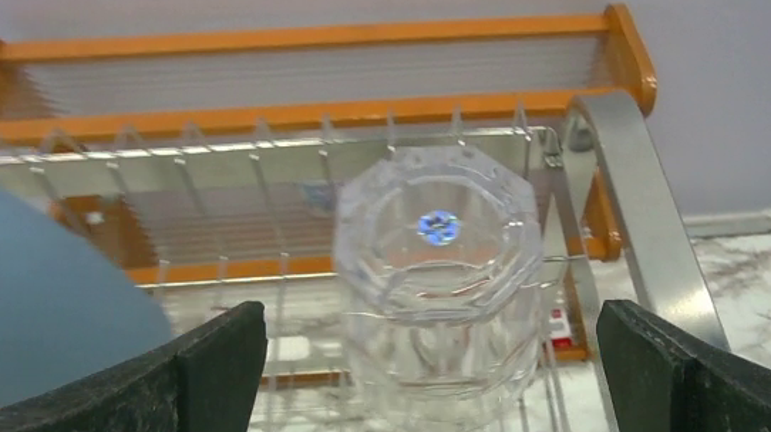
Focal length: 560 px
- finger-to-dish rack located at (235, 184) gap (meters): 0.177
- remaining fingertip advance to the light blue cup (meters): 0.016
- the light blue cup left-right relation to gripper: left
